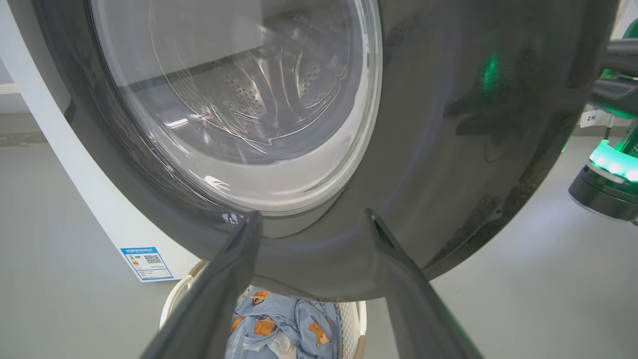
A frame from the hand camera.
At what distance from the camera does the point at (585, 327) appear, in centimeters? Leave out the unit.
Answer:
49.1
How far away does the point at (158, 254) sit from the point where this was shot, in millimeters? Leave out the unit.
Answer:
472
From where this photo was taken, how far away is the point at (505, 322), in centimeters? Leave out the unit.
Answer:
49.9
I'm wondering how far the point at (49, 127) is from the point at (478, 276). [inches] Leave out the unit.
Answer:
33.5
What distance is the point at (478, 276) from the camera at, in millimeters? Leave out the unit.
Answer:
590
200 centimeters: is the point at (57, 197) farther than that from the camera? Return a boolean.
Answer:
False
